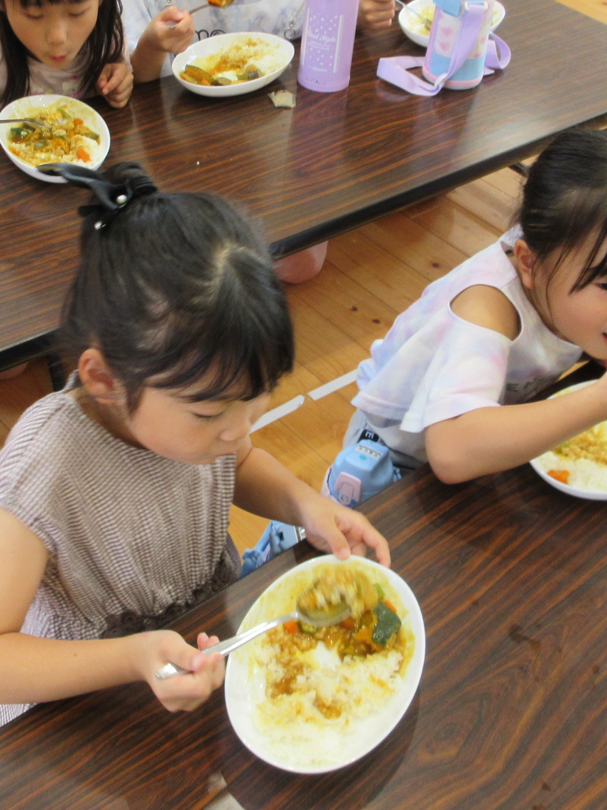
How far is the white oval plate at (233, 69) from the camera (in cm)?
194.6
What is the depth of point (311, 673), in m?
0.865
